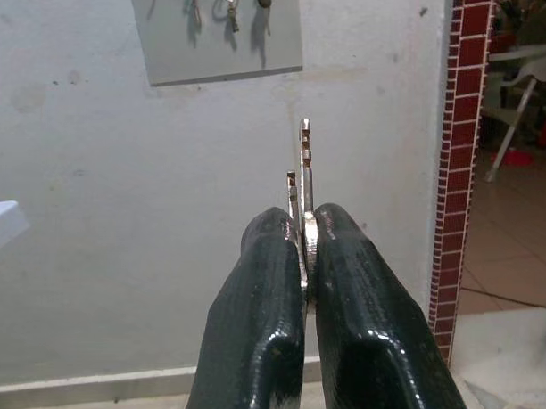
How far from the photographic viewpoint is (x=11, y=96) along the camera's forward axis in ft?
2.26

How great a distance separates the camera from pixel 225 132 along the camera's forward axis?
72.4 cm

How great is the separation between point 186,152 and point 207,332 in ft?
2.33

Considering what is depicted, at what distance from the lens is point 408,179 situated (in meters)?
0.78

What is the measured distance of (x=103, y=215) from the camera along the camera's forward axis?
0.80 m

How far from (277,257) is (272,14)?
0.66m

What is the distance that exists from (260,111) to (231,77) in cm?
8.5

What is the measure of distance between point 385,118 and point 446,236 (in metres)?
0.31

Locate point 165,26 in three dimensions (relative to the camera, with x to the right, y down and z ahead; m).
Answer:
(-0.191, -0.317, 0.632)

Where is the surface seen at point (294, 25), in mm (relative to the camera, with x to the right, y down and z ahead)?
(39, -322, 641)

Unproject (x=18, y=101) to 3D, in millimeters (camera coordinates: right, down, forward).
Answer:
(-496, -202, 692)

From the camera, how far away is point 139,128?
717 millimetres

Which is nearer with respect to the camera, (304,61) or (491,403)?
(304,61)

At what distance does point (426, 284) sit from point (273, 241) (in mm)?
913

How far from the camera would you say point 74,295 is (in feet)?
2.87

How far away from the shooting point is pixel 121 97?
690 millimetres

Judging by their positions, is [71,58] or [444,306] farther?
[444,306]

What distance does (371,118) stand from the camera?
72.2cm

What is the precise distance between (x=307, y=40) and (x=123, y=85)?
35.6 cm

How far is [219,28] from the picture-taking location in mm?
635

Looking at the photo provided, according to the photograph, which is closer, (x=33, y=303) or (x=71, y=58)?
(x=71, y=58)
